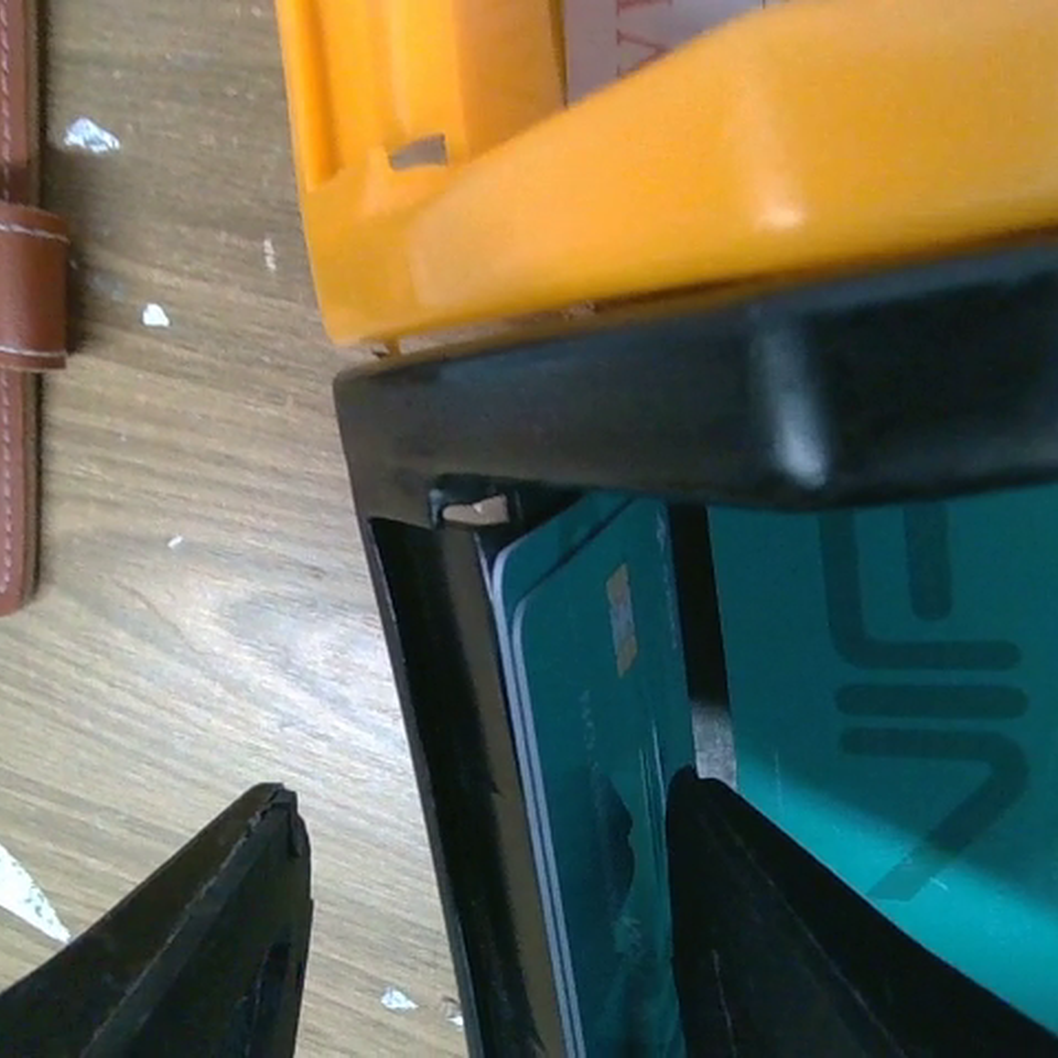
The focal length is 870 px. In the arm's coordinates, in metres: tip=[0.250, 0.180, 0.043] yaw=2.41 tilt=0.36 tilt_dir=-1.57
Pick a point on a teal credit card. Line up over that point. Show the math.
Teal credit card: pixel (957, 673)
Going straight down, the gripper lands at: (488, 828)
Error right in the picture ≈ 0.049 m
Error up in the picture ≈ 0.017 m
Picture right, in the arm's axes = (cos(yaw), sin(yaw)) = (cos(2.41), sin(2.41)) = (-0.744, 0.668)
Picture up, in the arm's axes = (-sin(yaw), cos(yaw)) = (-0.668, -0.744)
Move = error right · picture right + error up · picture up = 0.049 · (-0.744, 0.668) + 0.017 · (-0.668, -0.744) = (-0.048, 0.020) m
Target = tip + move = (0.250, 0.180) + (-0.048, 0.020) = (0.202, 0.200) m
Distance to move = √((-0.048)² + 0.020²) = 0.052 m
Lined up before the move (within 0.02 m)? 0.052 ≥ 0.02, so no
